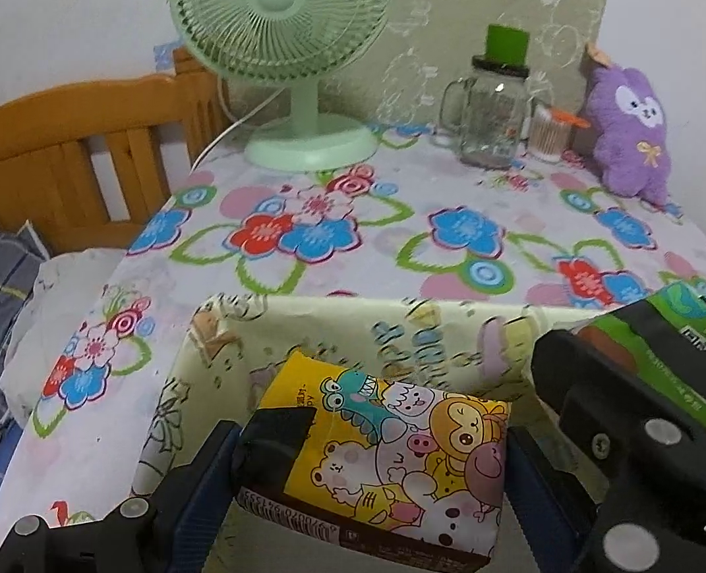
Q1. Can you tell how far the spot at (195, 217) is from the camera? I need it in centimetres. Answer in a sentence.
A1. It's about 39.4 cm away.

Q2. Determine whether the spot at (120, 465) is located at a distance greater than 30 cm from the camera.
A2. nope

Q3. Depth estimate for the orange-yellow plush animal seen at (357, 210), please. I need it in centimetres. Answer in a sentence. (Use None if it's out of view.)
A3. None

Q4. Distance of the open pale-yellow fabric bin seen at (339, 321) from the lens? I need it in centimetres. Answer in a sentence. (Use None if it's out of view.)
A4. The depth is 15.9 cm.

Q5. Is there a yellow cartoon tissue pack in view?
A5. yep

